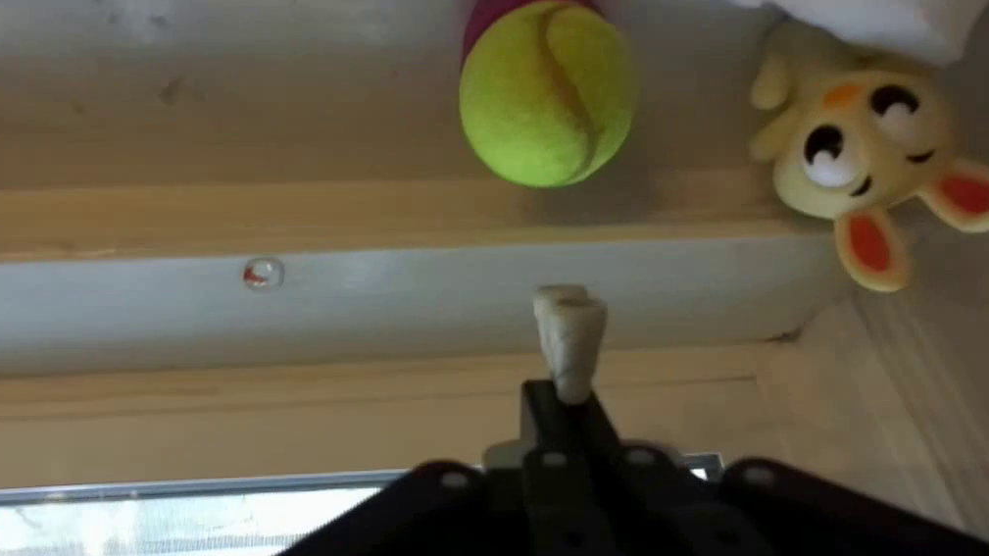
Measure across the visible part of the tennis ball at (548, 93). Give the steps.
Real size ≈ 6.0 cm
Edge pixels: (460, 93), (633, 93)
Size in the image = 633 − 460 = 173 px
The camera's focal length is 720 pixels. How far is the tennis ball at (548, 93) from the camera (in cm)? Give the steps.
Depth = focal length × real size / size in the image = 720 × 6.0 / 173 = 25.0 cm
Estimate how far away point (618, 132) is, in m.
0.25
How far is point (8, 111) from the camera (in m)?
0.32
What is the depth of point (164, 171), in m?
0.35
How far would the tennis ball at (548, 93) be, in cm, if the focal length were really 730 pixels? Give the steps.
Depth = focal length × real size / size in the image = 730 × 6.0 / 173 = 25.3 cm
